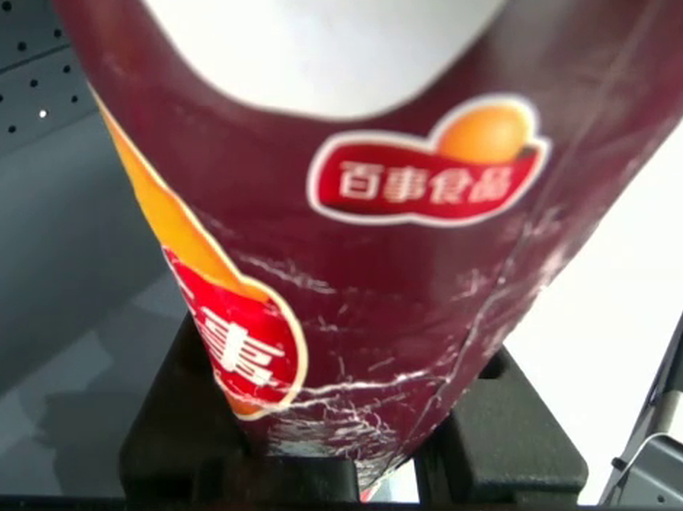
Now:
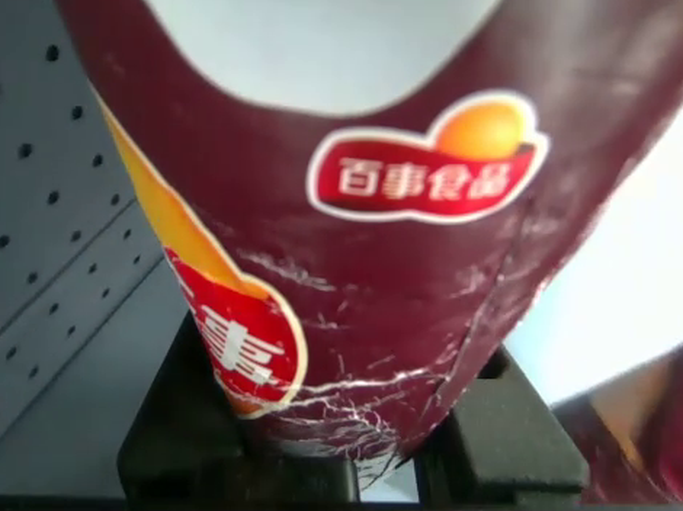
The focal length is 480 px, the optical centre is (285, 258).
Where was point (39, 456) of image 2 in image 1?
[66, 146]
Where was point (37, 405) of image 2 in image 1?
[70, 124]
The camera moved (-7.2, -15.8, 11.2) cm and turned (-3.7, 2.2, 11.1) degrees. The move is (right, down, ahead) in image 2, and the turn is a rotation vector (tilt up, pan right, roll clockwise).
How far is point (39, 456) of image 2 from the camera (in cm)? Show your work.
In image 1: (66, 146)
Lens distortion: small
With the camera's turn undone = (66, 146) rotated by (3.7, -2.2, -11.1) degrees = (19, 158)
Shift in y = 158 - 456 = -298 px
Pixels from centre = 158 - 258 = -100 px
Depth = (focal length * move down - pixels from centre * move ahead) / shift = (480 * (-15.8) - (-100) * 11.2) / (-298) = (-7584 - (-1120)) / (-298) = -6464 / (-298) = 21.7 cm
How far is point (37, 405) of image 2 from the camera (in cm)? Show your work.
In image 1: (70, 124)
Lens distortion: small
With the camera's turn undone = (70, 124) rotated by (3.7, -2.2, -11.1) degrees = (18, 135)
Shift in y = 135 - 405 = -270 px
Pixels from centre = 135 - 258 = -123 px
Depth = (focal length * move down - pixels from centre * move ahead) / shift = (480 * (-15.8) - (-123) * 11.2) / (-270) = (-7584 - (-1377.6)) / (-270) = -6206.4 / (-270) = 23.0 cm
